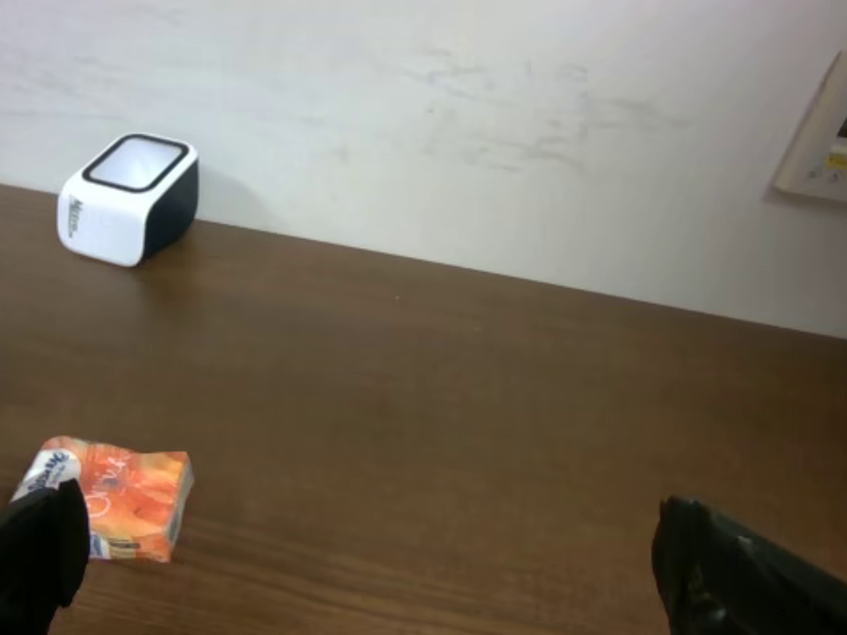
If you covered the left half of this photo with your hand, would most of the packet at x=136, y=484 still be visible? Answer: no
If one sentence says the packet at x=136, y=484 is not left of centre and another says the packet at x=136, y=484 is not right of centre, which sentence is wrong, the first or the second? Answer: the first
